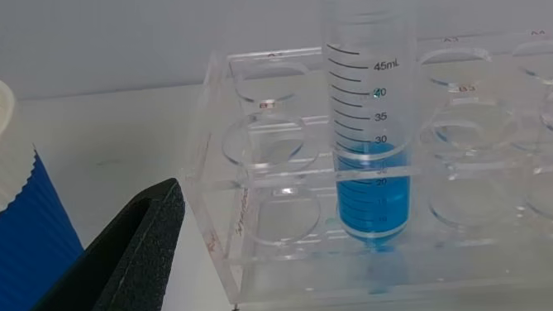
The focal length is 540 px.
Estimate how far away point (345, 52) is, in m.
0.153
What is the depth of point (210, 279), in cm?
26.2
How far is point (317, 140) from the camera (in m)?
0.285
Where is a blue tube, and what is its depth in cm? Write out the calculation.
Position in the image: (370, 124)
Opposite edges: (330, 113), (415, 105)
Size in pixels = √((415 − 330)² + (113 − 105)²) = 85 px
True size ≈ 2.7 cm
Depth = focal length × true size / size in pixels = 540 × 2.7 / 85 = 17.2 cm
